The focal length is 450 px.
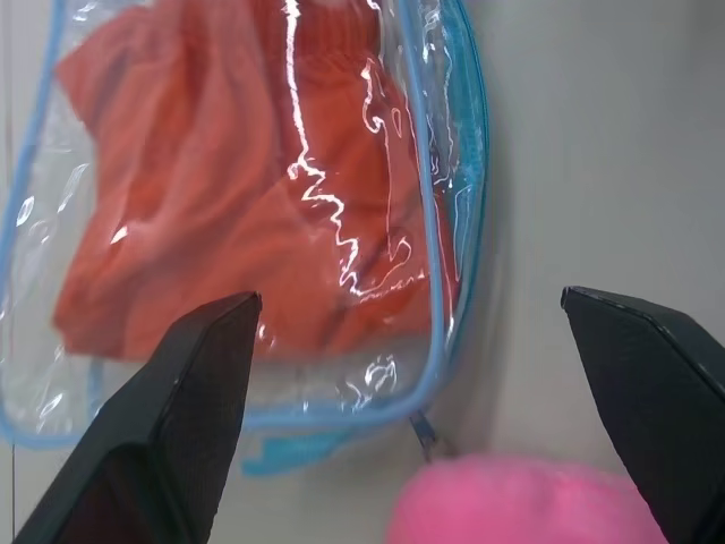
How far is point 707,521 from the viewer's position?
0.203ft

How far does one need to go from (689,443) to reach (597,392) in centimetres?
2.2

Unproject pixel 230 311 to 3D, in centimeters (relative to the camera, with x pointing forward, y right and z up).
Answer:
(8.2, -2.4, -0.7)

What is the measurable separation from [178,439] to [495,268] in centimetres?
14.0

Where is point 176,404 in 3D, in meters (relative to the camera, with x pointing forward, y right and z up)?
(0.061, -0.026, -0.018)

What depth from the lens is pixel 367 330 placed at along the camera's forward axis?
16.9 cm

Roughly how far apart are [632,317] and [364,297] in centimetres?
10.1

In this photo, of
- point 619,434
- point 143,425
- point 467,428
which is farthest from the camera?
point 467,428

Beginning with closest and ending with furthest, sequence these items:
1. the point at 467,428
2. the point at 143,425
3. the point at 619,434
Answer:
1. the point at 143,425
2. the point at 619,434
3. the point at 467,428

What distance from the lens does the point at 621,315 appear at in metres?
0.079

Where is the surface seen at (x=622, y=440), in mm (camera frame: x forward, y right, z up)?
(78, 46, -30)

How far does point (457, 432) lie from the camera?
0.171m

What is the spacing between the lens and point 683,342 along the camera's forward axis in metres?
0.067

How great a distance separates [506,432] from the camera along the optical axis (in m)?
0.165

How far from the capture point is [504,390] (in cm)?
16.9

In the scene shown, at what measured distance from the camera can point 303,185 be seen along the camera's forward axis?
0.181 meters

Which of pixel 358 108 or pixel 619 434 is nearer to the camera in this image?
pixel 619 434

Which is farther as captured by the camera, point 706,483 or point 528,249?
point 528,249

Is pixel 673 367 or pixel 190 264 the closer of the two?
pixel 673 367

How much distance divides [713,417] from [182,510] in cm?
7.4

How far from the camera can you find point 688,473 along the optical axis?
0.064 metres

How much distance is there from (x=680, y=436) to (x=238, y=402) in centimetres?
7.3
